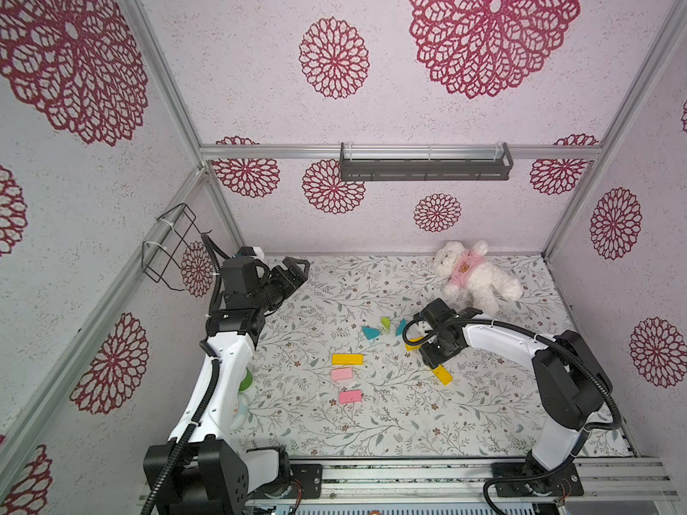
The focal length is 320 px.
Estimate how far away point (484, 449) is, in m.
0.804
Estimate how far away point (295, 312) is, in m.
1.070
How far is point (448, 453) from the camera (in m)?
0.800
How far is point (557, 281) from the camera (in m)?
1.229
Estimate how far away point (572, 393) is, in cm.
48.1
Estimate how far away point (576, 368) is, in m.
0.540
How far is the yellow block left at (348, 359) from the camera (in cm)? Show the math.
Physical size ≈ 10.1 cm
Edge pixels: (331, 359), (365, 359)
Size in the image = 365 − 331 = 34 px
Distance from the camera = focal length × physical size ÷ size in the image = 320 × 10.1 ÷ 34 = 95.1 cm
